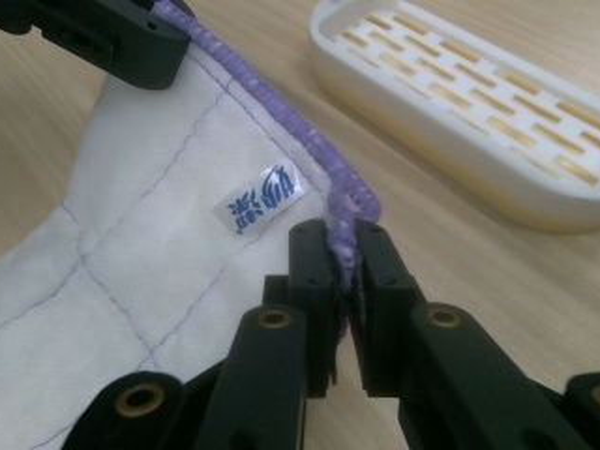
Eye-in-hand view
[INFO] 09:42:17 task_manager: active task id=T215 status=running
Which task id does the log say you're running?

Task T215

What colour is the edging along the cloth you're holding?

The edging is purple.

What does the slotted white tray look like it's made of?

Plastic, by the look of it

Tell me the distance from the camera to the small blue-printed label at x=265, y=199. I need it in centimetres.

Approximately 11.2cm.

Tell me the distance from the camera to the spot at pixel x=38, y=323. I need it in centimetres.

Approximately 16.6cm.

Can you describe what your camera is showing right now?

A black gripper is pinching the corner of a white stitched cloth with purple edging and a small printed tag, above a light wood-patterned surface with a slotted white tray nearby.

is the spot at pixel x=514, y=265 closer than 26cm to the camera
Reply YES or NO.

YES.

